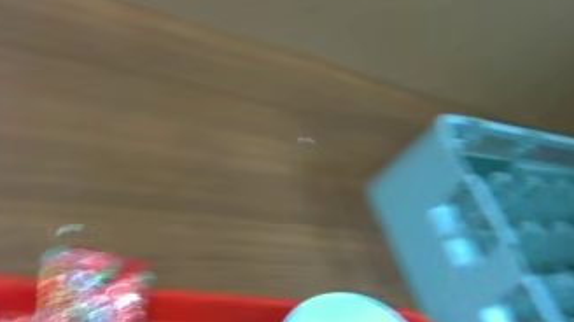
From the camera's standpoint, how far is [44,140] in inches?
15.82

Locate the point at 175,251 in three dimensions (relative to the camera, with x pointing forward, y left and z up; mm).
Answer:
(392, 75, -62)

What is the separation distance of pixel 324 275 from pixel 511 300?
0.468 ft

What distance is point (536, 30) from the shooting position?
682 mm

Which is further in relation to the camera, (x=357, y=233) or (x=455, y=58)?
(x=455, y=58)

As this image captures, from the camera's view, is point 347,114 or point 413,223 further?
point 347,114

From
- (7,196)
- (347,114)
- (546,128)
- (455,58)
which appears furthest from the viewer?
(546,128)

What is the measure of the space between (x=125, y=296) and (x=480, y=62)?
1.777ft

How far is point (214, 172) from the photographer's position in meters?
0.46

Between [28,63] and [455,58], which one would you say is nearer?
[28,63]

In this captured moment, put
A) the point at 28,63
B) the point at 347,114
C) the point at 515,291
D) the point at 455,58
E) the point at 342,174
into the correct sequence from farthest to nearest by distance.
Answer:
the point at 455,58, the point at 347,114, the point at 342,174, the point at 28,63, the point at 515,291

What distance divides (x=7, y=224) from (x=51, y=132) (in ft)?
0.28

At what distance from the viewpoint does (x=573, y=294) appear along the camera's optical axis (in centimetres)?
50.8

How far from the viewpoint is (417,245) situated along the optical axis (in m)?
0.49

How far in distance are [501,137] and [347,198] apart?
16.8 centimetres

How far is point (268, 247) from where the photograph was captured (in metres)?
0.43

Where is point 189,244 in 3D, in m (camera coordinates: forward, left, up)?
(0.402, 0.068, -0.059)

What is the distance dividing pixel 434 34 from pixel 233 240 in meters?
0.37

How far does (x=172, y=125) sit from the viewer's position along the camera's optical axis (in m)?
0.47

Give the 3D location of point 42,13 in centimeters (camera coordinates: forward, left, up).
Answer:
(48.1, 19.6, 11.8)

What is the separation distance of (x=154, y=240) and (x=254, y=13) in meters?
0.28

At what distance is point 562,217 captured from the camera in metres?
0.59

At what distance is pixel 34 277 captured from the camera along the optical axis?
1.099 feet
